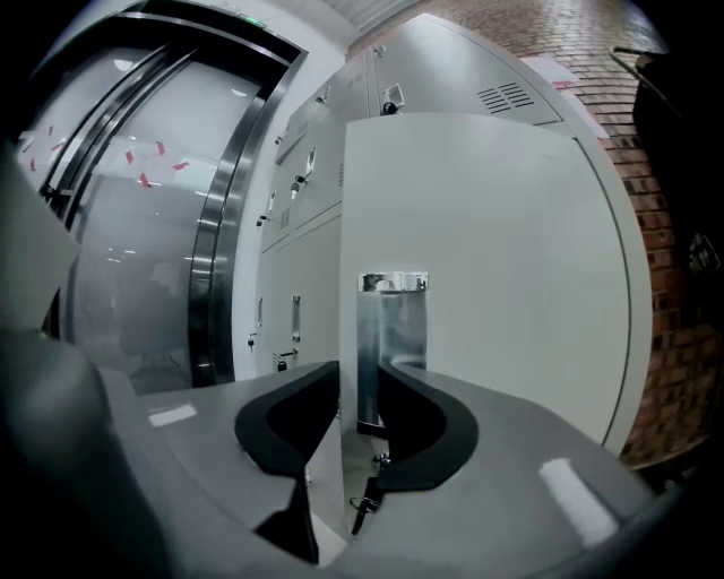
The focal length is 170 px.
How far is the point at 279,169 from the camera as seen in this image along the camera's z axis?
624 millimetres

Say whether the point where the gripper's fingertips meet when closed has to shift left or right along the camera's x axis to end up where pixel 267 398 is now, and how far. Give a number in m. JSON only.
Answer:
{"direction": "left", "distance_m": 0.034}

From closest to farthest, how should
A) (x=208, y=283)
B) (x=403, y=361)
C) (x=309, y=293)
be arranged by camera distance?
(x=403, y=361)
(x=309, y=293)
(x=208, y=283)

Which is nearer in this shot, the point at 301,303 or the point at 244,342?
the point at 301,303

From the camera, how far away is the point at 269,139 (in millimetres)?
655

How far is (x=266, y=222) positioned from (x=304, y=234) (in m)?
0.366

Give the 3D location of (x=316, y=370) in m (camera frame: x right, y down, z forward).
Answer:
(-0.029, 0.054, 0.100)

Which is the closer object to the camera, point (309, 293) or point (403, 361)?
point (403, 361)

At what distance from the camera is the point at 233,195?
559 mm

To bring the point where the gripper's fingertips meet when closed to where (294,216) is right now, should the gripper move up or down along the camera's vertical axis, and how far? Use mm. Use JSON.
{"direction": "up", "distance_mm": 245}

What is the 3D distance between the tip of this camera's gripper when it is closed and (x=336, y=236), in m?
0.247

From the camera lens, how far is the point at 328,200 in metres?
0.335

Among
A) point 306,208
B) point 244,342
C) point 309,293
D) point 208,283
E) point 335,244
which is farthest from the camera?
point 244,342

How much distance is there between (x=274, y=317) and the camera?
461 mm

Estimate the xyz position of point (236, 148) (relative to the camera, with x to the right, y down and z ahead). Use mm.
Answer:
(-644, -707, 616)

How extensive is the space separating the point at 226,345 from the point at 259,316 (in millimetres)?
175

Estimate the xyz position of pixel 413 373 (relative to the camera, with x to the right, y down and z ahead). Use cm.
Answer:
(3.0, 5.2, 9.3)

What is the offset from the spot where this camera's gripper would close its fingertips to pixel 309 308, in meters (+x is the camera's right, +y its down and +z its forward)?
(-0.102, -0.007, 0.235)

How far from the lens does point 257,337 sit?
0.556m

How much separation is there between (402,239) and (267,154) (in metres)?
0.954

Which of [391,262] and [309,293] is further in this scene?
[309,293]

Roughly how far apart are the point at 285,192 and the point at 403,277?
592 mm

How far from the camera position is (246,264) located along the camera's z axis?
0.594 meters

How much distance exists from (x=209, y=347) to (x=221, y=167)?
81.8 centimetres

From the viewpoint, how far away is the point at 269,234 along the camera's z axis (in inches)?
22.15

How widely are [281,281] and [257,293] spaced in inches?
8.89

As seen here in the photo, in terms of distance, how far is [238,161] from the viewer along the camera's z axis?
23.05 inches
